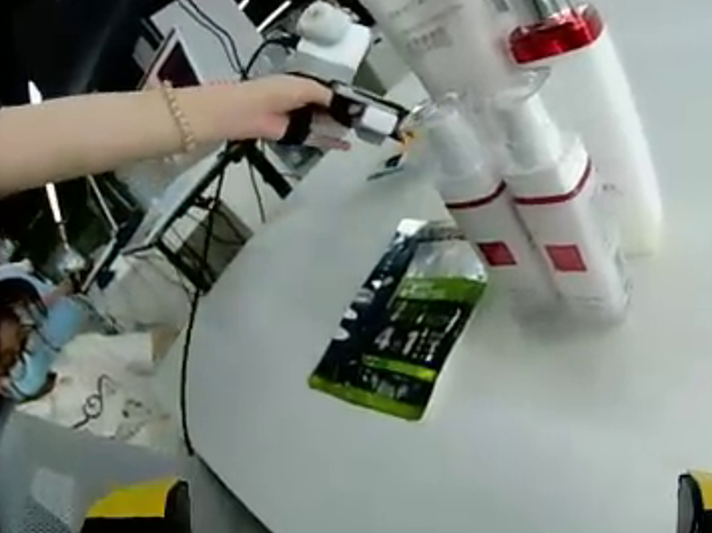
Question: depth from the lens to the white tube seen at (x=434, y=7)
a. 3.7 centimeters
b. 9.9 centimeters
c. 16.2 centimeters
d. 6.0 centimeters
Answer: c

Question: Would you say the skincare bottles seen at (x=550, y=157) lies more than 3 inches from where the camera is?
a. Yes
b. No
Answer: a

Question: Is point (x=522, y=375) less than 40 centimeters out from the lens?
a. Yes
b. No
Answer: a

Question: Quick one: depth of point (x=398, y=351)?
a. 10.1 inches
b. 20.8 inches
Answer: a

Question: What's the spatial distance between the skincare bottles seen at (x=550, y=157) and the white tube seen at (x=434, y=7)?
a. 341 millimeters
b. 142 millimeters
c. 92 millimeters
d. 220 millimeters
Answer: c

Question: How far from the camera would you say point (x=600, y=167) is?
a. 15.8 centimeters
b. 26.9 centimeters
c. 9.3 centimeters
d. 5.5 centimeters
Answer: a

